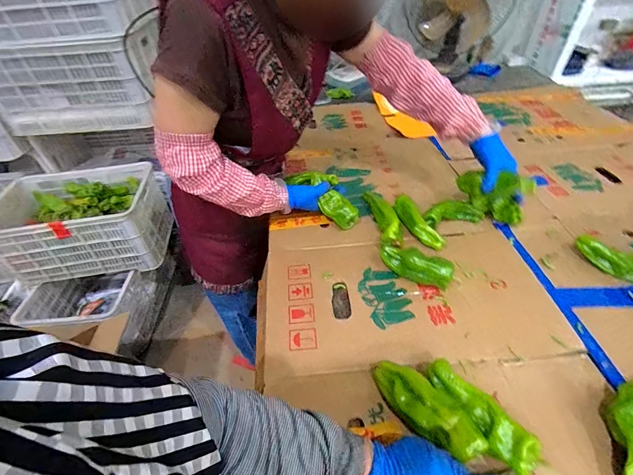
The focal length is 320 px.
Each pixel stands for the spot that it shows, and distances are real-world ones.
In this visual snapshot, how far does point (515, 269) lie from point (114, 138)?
220.6 cm

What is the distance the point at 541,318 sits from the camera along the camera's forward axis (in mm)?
567

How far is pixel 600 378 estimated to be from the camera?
486 millimetres

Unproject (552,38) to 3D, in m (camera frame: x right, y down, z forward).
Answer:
(0.982, -0.828, 1.342)

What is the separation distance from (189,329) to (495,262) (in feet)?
4.88

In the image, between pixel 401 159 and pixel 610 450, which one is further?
pixel 401 159

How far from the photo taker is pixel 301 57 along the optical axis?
0.60 metres

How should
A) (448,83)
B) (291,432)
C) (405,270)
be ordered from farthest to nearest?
(448,83) > (405,270) > (291,432)

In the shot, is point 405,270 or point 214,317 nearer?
point 405,270

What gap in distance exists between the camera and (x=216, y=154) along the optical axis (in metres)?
0.65

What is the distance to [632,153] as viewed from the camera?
0.93 m

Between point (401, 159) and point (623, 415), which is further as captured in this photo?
point (401, 159)

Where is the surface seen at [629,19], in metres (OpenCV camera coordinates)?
(1.342, -0.935, 1.377)

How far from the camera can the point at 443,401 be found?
1.411 ft

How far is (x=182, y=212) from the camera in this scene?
2.607ft

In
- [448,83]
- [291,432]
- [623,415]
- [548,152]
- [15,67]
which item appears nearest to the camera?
[291,432]

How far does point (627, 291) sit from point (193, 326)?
65.43 inches

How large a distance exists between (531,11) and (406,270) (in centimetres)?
149.4

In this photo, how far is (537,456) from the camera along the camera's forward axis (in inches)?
15.13

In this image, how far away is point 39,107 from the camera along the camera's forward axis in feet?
4.46

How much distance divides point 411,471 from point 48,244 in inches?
62.33

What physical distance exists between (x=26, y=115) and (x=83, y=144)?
1.263 ft

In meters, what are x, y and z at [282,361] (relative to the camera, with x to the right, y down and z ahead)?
(-0.057, 0.209, 0.542)
